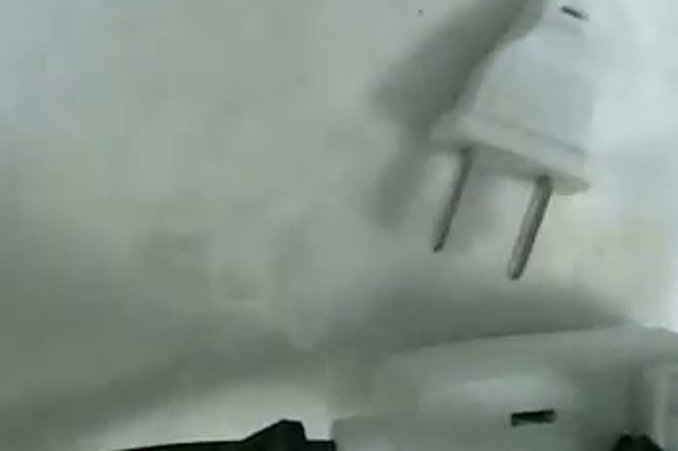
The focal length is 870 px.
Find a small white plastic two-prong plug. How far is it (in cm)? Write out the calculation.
Position in the image: (518, 124)
Opposite edges: (465, 91), (594, 101)
Span in pixels = √((594 − 465)² + (101 − 91)²) = 129 px
Physical span ≈ 2.1 cm
Distance from the camera = focal length × physical span ÷ span in pixels = 870 × 2.1 ÷ 129 = 14.2 cm
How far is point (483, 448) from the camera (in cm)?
12.6
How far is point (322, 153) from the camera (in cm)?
13.4
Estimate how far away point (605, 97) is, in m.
0.140
